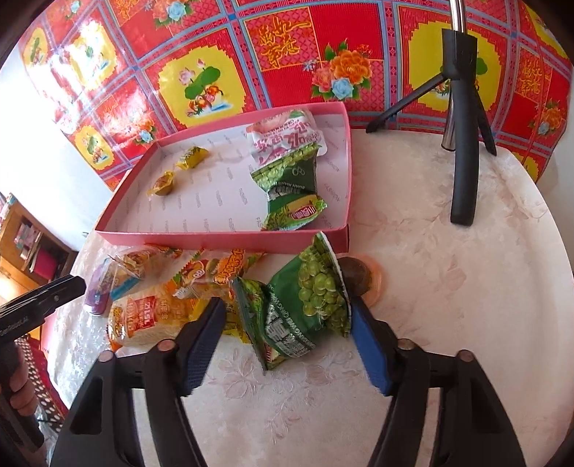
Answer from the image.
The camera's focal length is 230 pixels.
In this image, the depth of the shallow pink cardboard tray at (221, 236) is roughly 14 cm.
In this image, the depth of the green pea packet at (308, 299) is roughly 10 cm.
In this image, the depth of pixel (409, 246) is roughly 14 cm.
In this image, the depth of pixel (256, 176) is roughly 18 cm.
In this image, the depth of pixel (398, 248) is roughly 14 cm.
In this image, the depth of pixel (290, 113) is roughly 21 cm.
